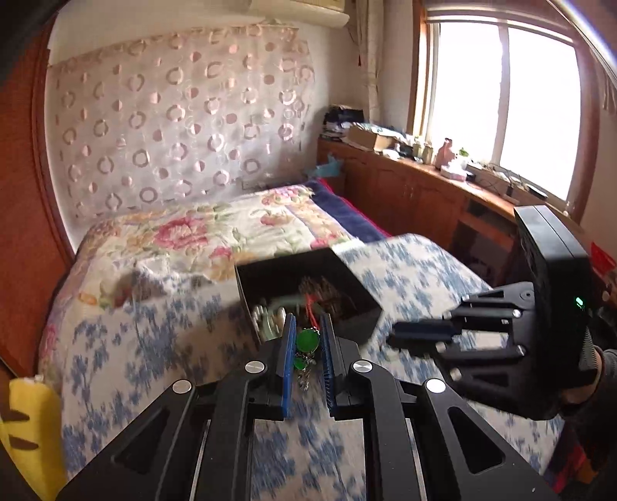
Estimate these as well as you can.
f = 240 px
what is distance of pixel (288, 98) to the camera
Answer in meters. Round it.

~1.69 meters

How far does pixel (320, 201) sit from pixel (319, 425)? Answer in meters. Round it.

~1.23 meters

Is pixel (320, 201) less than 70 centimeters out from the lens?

no

